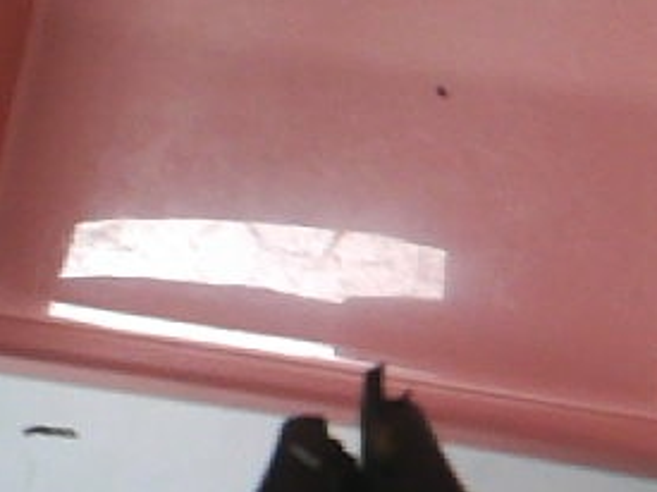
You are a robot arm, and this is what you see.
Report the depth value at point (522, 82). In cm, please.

34.8 centimeters

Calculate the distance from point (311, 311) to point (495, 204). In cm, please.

6.2 centimeters

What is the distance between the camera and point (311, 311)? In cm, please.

34.4 centimeters

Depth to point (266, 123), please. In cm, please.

35.1 centimeters

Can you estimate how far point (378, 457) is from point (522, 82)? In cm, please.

26.0 centimeters

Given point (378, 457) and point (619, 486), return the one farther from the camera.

point (619, 486)

